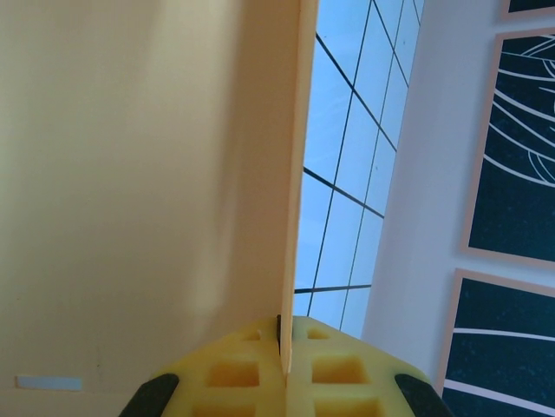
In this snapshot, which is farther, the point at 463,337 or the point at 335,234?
the point at 463,337

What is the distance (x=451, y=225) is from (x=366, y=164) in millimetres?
183

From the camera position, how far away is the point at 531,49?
0.475 meters

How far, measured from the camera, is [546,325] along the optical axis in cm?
41.8

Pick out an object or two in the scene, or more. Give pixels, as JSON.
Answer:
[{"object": "thin panel", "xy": [130, 174]}]

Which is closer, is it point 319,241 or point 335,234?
point 319,241

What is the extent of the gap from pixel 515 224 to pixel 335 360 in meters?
0.487

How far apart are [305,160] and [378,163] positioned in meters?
0.198

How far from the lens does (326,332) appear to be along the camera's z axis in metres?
0.081

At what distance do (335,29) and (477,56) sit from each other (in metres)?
0.343

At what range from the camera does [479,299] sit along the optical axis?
456mm

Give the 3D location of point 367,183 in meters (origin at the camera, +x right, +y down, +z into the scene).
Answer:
(0.108, -0.034, 0.411)

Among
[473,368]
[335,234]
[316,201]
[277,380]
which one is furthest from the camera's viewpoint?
[473,368]

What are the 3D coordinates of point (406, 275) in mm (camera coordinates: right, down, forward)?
(190, 94, 504)

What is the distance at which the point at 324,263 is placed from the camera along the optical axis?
1.110 feet

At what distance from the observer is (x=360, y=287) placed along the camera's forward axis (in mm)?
450

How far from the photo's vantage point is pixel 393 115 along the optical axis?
0.466m

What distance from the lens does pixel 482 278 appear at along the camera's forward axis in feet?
1.504
